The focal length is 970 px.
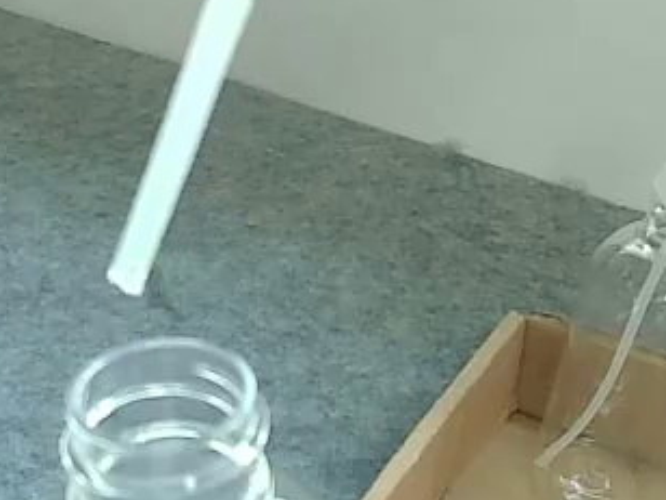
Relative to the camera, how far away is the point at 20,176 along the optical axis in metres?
0.47

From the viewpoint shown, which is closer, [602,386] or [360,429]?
[602,386]

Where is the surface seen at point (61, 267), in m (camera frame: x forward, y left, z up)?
(0.405, 0.115, -0.007)

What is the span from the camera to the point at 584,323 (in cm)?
28.8

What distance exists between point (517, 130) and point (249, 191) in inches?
5.17

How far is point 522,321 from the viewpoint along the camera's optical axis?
12.93 inches

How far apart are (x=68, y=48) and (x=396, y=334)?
1.043ft

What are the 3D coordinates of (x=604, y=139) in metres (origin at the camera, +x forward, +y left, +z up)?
(0.467, -0.121, 0.049)

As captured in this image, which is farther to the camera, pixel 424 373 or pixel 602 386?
pixel 424 373

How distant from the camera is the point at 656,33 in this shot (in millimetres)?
437

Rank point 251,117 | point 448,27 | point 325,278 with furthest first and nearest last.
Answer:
point 251,117
point 448,27
point 325,278

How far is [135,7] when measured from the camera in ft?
1.90

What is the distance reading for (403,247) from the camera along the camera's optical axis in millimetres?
434

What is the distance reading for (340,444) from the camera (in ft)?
1.08

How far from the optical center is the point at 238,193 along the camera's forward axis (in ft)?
1.52

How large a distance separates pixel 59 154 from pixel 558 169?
0.798 feet

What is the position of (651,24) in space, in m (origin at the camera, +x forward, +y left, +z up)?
(0.437, -0.131, 0.092)

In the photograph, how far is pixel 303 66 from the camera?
53.5 cm

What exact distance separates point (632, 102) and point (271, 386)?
215 mm

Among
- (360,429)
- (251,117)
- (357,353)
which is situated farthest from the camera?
(251,117)

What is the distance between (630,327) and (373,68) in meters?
0.27

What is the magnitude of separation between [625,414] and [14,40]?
1.487 feet
